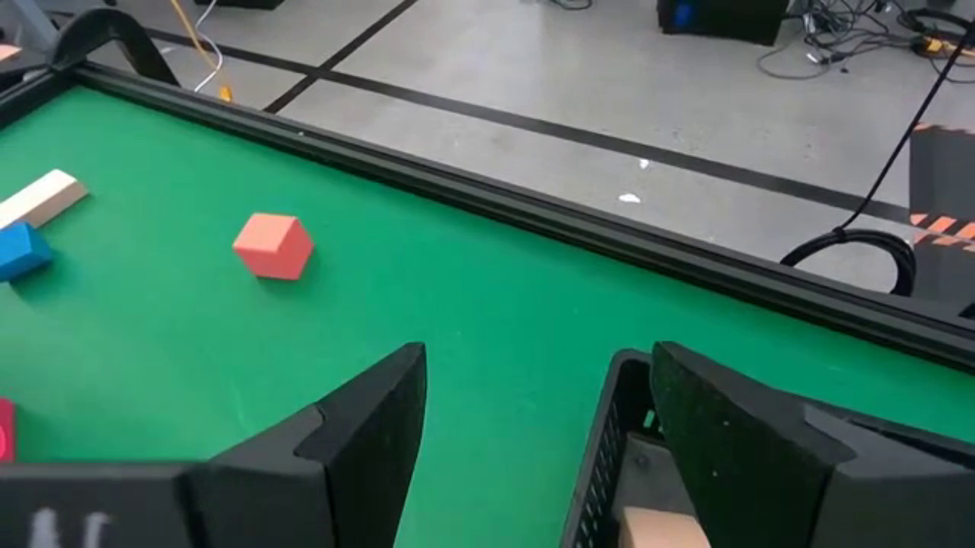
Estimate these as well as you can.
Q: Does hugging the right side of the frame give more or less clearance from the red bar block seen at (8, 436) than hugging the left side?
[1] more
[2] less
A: 1
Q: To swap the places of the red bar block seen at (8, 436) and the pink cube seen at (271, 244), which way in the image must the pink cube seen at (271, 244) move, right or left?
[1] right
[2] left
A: 2
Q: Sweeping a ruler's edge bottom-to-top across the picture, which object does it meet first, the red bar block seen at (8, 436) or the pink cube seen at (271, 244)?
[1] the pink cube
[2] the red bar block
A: 2
